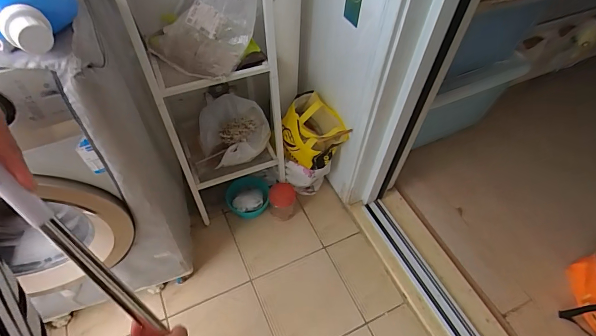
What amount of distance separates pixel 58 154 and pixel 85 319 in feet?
2.639

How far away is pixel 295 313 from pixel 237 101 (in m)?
0.752

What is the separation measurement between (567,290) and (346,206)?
839 mm

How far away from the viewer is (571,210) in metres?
1.426

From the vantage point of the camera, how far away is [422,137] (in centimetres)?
180.8

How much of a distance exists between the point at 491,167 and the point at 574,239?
1.352ft

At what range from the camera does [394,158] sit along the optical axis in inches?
48.71

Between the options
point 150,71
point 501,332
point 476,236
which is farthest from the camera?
point 476,236

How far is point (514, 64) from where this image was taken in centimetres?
144.3

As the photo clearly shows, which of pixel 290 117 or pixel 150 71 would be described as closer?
pixel 150 71

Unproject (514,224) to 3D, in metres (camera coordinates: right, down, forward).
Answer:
(0.883, 0.229, 1.417)

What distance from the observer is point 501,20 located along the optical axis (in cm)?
129.5

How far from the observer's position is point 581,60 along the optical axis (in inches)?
79.80

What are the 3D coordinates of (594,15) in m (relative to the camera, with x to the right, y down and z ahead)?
(1.456, -0.747, 1.705)

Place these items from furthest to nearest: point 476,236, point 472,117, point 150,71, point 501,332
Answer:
point 472,117
point 476,236
point 501,332
point 150,71

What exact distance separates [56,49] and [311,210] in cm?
106.5

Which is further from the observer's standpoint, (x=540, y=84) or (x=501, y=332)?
(x=540, y=84)

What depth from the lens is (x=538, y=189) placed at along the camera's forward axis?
1.507 m

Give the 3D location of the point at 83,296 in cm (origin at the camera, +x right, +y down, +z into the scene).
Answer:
(-61.5, 36.9, 99.8)

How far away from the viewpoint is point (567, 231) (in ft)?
4.529

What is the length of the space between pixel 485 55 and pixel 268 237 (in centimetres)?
114.2

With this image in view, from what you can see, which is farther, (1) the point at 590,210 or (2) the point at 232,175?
(1) the point at 590,210

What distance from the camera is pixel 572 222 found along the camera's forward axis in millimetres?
1400
